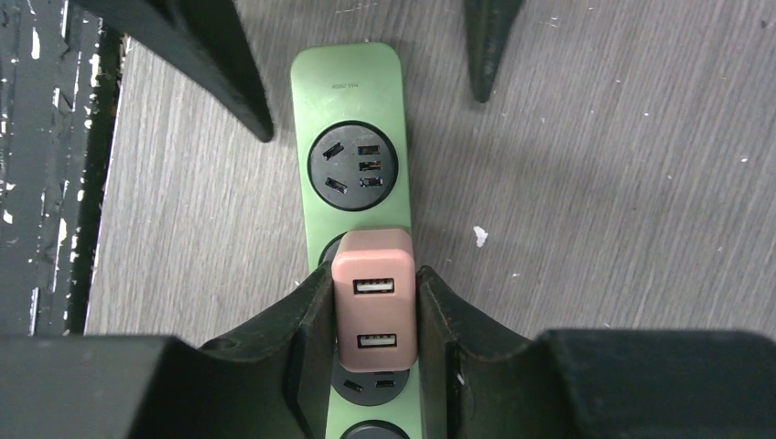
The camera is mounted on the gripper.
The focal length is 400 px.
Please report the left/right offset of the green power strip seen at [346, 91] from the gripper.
left 1.1 centimeters
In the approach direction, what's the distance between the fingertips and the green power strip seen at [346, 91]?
5.9 centimeters
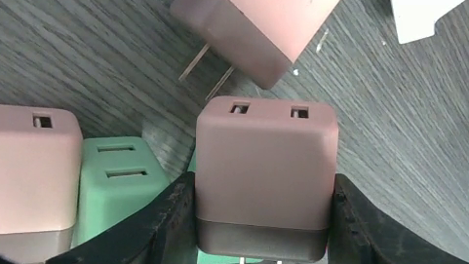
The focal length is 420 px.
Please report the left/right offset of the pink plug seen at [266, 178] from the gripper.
right 0.3 centimeters
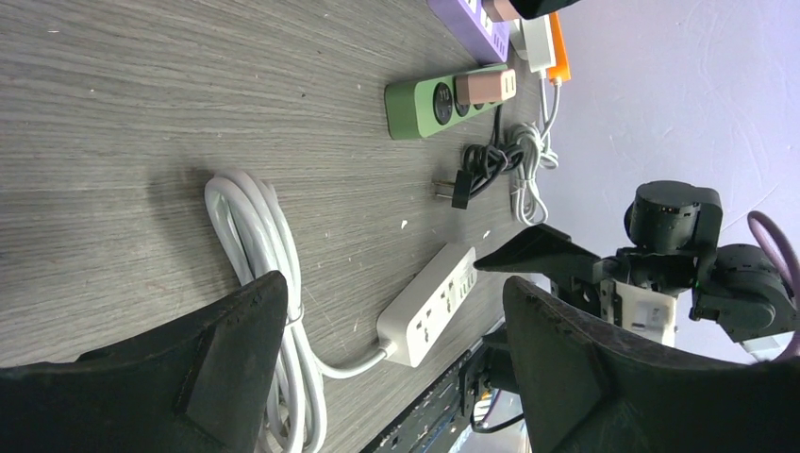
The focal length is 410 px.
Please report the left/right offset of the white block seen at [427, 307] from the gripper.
right 2.8 centimeters
